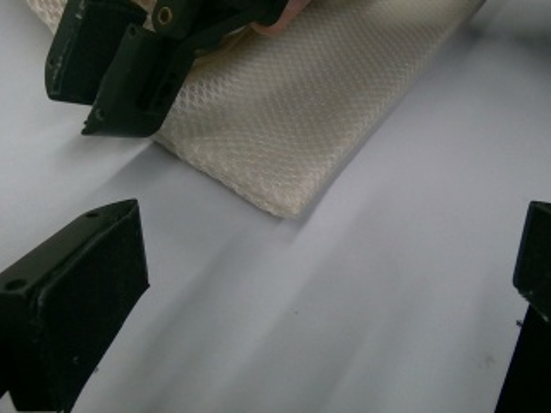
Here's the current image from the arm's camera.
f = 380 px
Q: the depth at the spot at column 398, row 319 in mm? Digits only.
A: 131
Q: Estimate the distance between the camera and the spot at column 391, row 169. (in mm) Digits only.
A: 161
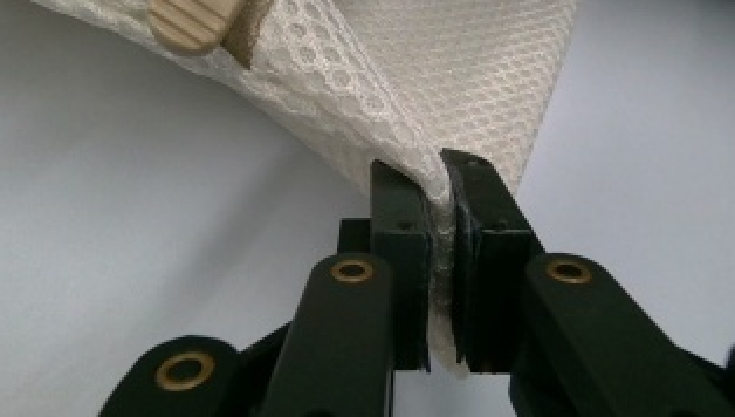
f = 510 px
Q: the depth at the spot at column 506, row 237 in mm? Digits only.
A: 76
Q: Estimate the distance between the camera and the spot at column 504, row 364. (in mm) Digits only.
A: 82
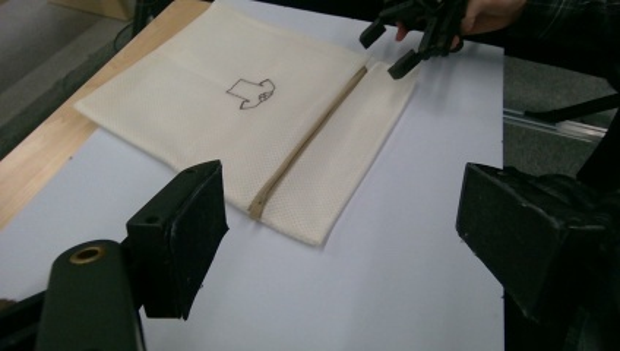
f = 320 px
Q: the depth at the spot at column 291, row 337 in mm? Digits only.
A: 279
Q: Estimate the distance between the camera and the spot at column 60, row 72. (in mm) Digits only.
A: 1467
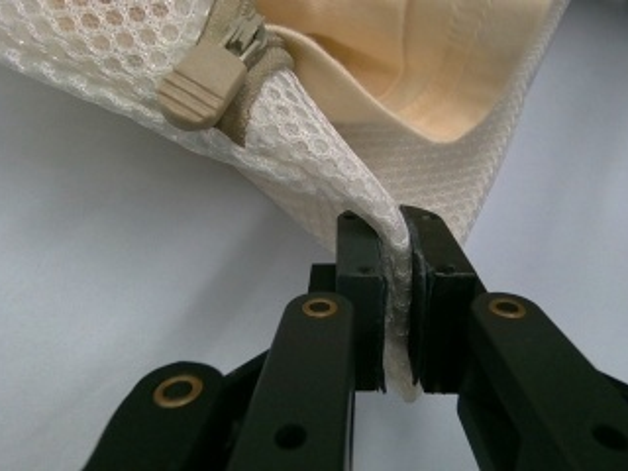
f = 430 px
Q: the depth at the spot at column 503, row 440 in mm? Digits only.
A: 65
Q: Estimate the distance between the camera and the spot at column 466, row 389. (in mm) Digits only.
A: 74
